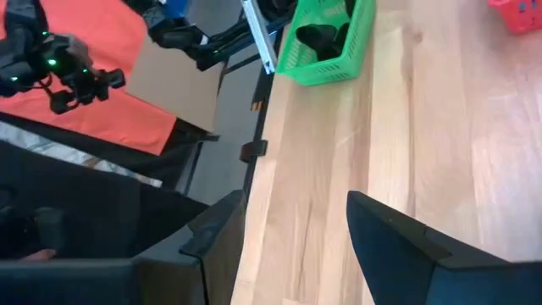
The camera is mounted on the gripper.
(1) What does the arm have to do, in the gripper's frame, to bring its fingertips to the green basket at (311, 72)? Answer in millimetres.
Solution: You'd move 43mm to the right, 30mm up and 292mm forward.
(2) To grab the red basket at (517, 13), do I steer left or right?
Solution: Right, as far as I can tell.
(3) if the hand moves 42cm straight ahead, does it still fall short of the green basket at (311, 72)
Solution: No
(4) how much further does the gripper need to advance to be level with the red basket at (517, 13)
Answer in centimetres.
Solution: I'd say 16.1cm.
